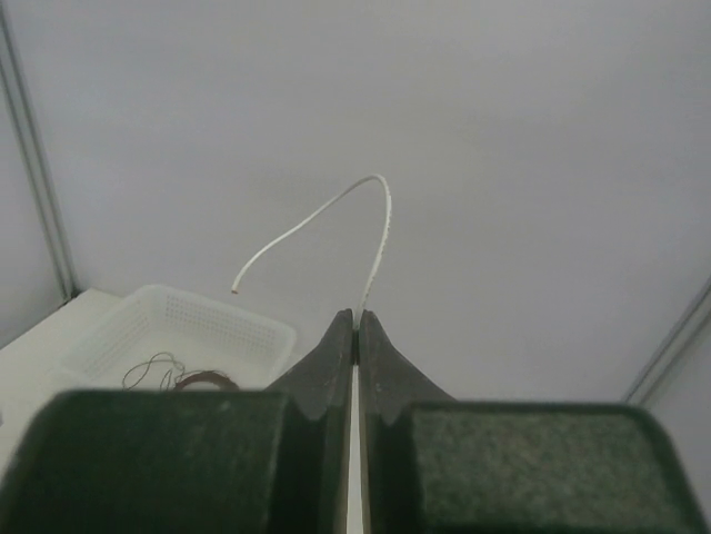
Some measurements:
Relative to the point at (446,33), how far back does the point at (403,189) sit in mm? Number only. Answer: 121
How much more remote from the camera is the point at (100,257) than the point at (667,230) in mm? Number only. Answer: 340
Distance of the point at (628,382) from the lens in mm? Number only. Answer: 759
Camera-to-point at (504,185) range in mm? Number only. Answer: 644
What's the range from the camera to the point at (308,191) in mm? Number only. Answer: 735
